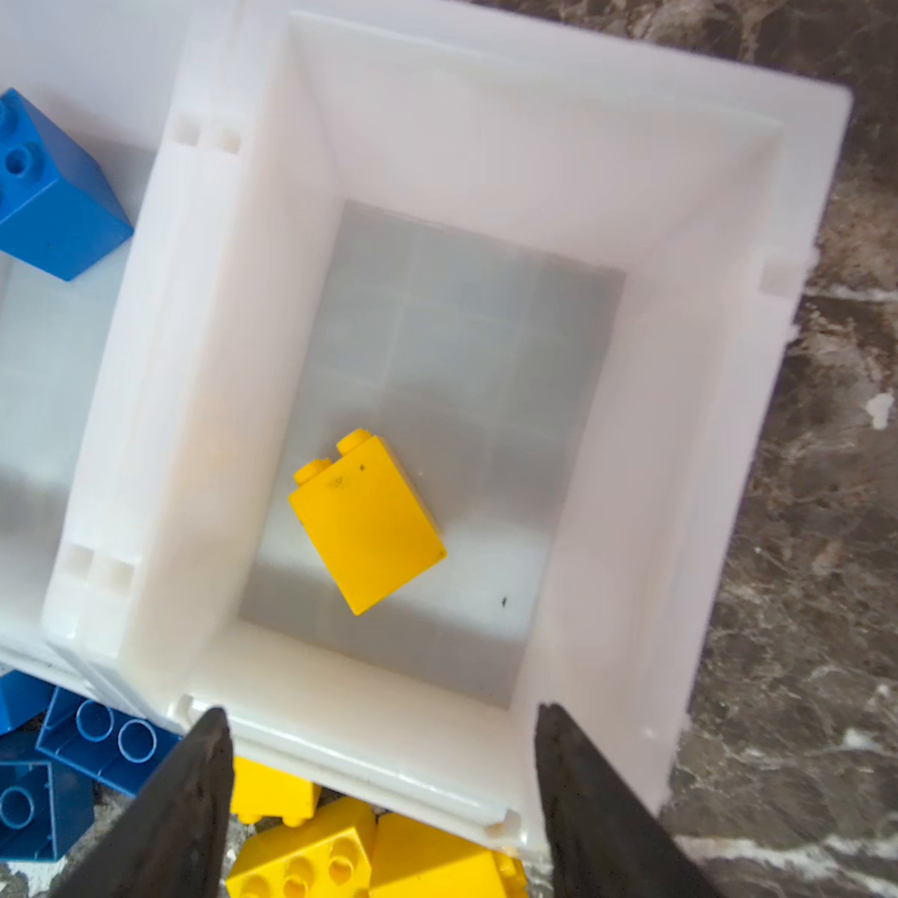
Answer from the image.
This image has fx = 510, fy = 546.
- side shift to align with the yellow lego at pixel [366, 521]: 0.2 cm left
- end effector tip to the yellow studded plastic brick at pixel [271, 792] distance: 10.3 cm
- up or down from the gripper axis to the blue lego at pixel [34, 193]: up
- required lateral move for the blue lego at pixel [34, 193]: left
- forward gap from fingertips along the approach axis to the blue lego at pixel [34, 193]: 10.5 cm
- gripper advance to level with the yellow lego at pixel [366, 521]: 6.1 cm
